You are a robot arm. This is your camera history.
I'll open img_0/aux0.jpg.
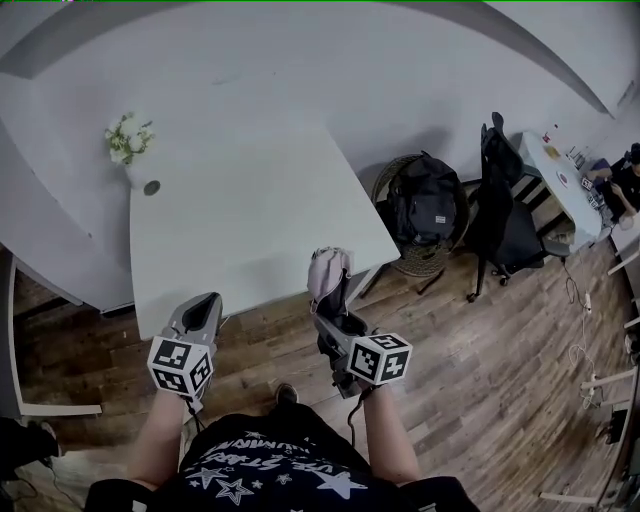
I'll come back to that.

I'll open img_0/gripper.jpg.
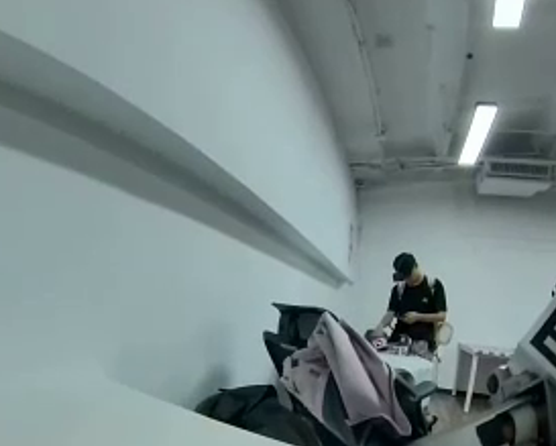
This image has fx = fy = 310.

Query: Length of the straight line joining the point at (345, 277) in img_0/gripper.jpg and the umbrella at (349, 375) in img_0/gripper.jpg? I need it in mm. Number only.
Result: 3997
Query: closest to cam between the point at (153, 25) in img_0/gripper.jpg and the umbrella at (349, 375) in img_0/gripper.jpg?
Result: umbrella at (349, 375) in img_0/gripper.jpg
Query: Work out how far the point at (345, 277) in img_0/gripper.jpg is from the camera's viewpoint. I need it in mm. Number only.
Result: 4103
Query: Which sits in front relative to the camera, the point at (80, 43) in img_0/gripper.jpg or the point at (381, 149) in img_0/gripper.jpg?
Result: point at (80, 43) in img_0/gripper.jpg
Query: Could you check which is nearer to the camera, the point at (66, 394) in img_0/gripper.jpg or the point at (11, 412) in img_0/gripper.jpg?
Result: point at (11, 412) in img_0/gripper.jpg
